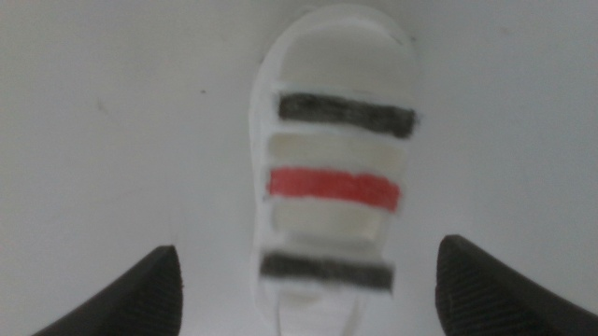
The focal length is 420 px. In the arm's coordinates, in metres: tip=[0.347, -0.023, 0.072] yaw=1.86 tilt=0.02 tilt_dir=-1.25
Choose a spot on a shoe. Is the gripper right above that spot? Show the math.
Shoe: at (333, 177)
Where the gripper would land: (316, 257)
Offset right in the image ≈ 0.006 m
Offset up in the image ≈ 0.023 m
Image right, in the arm's axes = (cos(yaw), sin(yaw)) = (cos(1.86), sin(1.86)) = (-0.285, 0.958)
Image up, in the arm's axes = (-sin(yaw), cos(yaw)) = (-0.958, -0.285)
Move = offset right × image right + offset up × image up = 0.006 × (-0.285, 0.958) + 0.023 × (-0.958, -0.285) = (-0.024, -0.001) m
Goal = tip + move = (0.347, -0.023) + (-0.024, -0.001) = (0.323, -0.024) m
Length of the move = √((-0.024)² + (-0.001)²) = 0.024 m
Lined up (within 0.02 m)? 0.024 ≥ 0.02, so no
